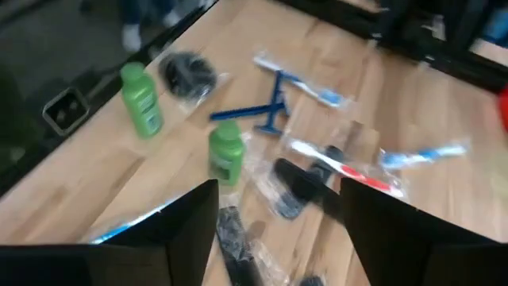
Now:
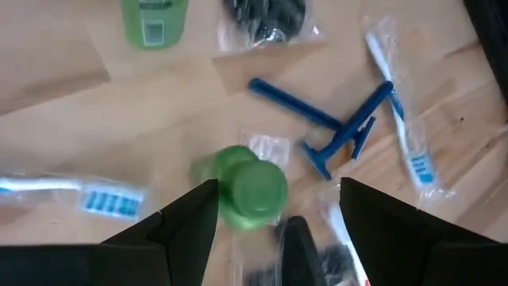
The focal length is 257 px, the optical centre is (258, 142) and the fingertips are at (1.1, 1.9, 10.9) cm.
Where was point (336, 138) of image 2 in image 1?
[272, 113]
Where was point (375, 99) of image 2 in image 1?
[277, 83]
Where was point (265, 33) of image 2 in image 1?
[201, 92]
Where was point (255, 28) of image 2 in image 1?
[194, 93]
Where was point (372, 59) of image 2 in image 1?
[263, 67]
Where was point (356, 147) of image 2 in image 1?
[285, 110]
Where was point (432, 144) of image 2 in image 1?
[330, 82]
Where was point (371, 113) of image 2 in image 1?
[280, 90]
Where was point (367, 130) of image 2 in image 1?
[285, 99]
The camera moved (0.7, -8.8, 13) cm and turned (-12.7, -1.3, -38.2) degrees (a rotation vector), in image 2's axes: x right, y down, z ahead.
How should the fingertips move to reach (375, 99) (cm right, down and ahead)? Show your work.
In image 1: (277, 83)
Lens distortion: small
With the camera's turn undone = (277, 83) rotated by (12.7, 1.3, 38.2) degrees = (338, 52)
Disparity in y = 52 - 99 = -47 px
Pixels from centre = 52 - 142 = -90 px
Depth = (focal length * move down - pixels from centre * move ahead) / disparity = (257 * (-8.8) - (-90) * 13) / (-47) = (-2261.6 - (-1170)) / (-47) = -1091.6 / (-47) = 23.2 cm
Right of the camera = (x - centre x) * depth / focal length = (375 - 258) * 23.2 / 257 = 10.6 cm
Down from the camera = (y - centre y) * depth / focal length = (99 - 142) * 23.2 / 257 = -3.9 cm
From the fingertips = (right, down, depth) - fingertips = (10.6, -3.9, 23.2) - (1.1, 1.9, 10.9) = (9.5, -5.8, 12.3) cm
Between the fingers? no
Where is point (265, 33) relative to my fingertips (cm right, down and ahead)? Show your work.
In image 1: (201, 92)
Lens distortion: small
With the camera's turn undone = (201, 92) rotated by (12.7, 1.3, 38.2) degrees = (268, 8)
Disparity in y = 8 - 33 = -25 px
Pixels from centre = 8 - 142 = -134 px
Depth = (focal length * move down - pixels from centre * move ahead) / disparity = (257 * (-8.8) - (-134) * 13) / (-25) = (-2261.6 - (-1742)) / (-25) = -519.6 / (-25) = 20.8 cm
Right of the camera = (x - centre x) * depth / focal length = (265 - 258) * 20.8 / 257 = 0.6 cm
Down from the camera = (y - centre y) * depth / focal length = (33 - 142) * 20.8 / 257 = -8.8 cm
From the fingertips = (right, down, depth) - fingertips = (0.6, -8.8, 20.8) - (1.1, 1.9, 10.9) = (-0.5, -10.7, 9.9) cm
Between the fingers? no
